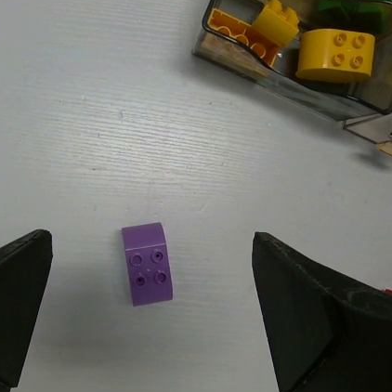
Prompt: How much more forward travel do the fingers need to be level with the light purple lego seen at <147, 275>? Reply in plain English.
Response: The along-axis distance from the fingertips to the light purple lego seen at <147, 275> works out to 4.7 centimetres.

Prompt: lateral delta fingertips to the light purple lego seen at <147, 275>
Reply in plain English.
Response: For the fingers to line up with the light purple lego seen at <147, 275>, the hand should shift 0.7 centimetres to the left.

